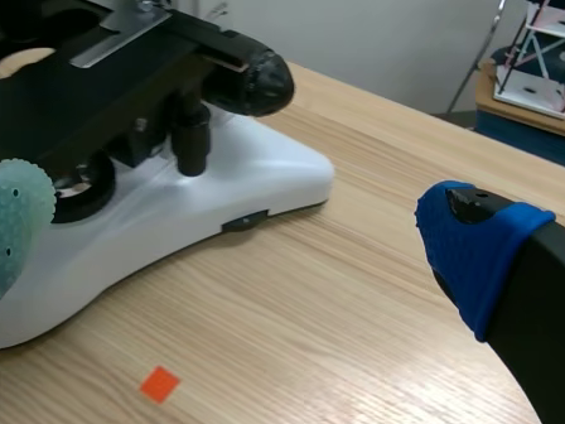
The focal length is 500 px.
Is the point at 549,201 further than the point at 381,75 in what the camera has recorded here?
No

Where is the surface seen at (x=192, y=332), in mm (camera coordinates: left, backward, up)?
(65, -356, -86)

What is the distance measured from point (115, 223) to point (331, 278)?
17.1cm

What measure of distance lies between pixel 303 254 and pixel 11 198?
31.9 centimetres

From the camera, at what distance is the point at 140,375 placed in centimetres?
33.1

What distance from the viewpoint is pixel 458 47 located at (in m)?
1.411

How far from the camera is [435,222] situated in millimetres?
113

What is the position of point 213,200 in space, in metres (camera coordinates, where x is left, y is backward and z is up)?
(0.052, -0.371, 0.009)

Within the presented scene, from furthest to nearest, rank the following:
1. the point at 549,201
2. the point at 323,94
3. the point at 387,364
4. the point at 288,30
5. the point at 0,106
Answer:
the point at 288,30 > the point at 323,94 > the point at 549,201 > the point at 387,364 > the point at 0,106

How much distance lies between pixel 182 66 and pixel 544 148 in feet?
3.200

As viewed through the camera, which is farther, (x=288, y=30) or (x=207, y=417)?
(x=288, y=30)

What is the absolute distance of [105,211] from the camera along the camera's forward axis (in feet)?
1.066

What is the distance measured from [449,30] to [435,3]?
0.100 metres

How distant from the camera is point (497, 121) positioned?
1072mm

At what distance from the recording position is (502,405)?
1.133 feet

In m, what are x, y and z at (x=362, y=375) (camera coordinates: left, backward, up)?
(-0.055, -0.349, -0.113)

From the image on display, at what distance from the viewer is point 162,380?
33.1 cm

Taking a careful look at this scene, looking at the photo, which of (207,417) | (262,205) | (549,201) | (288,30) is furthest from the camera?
(288,30)

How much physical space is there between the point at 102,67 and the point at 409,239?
0.293m

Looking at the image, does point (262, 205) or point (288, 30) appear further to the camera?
point (288, 30)

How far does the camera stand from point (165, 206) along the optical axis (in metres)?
0.350

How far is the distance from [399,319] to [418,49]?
121.5 cm

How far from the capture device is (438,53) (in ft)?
4.692
